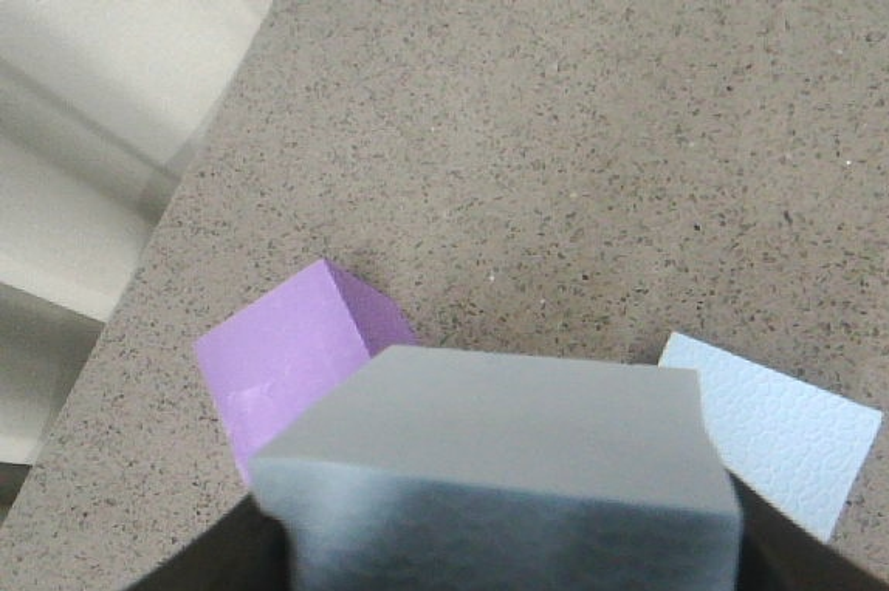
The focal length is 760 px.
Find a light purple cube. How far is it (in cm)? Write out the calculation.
Position in the image: (298, 341)
Edge pixels: (220, 414), (369, 288)
Size in the image = sqrt((369 - 220)^2 + (414 - 288)^2) = 195 px
Physical size: about 7.0 cm
Depth = focal length * physical size / size in the image = 760 * 7.0 / 195 = 27.3 cm
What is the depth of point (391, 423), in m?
0.10
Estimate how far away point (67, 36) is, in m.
0.33
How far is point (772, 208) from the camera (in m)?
0.28
